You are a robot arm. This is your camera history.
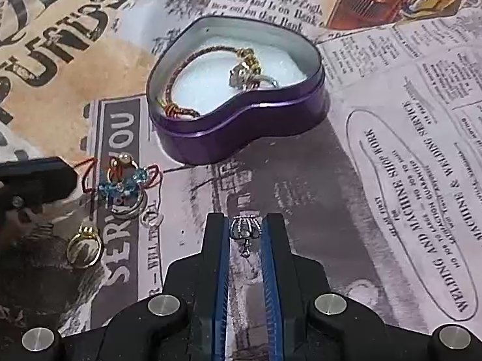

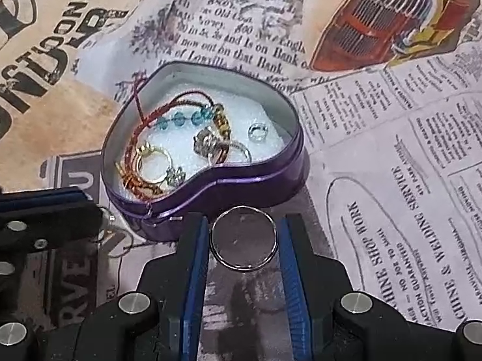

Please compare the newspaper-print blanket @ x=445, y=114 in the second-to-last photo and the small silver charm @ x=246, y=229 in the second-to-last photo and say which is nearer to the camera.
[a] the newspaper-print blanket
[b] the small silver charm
[b] the small silver charm
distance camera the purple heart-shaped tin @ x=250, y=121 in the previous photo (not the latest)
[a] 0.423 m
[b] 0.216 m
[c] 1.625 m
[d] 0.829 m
[b] 0.216 m
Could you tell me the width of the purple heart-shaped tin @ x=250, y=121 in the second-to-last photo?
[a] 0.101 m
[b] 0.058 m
[a] 0.101 m
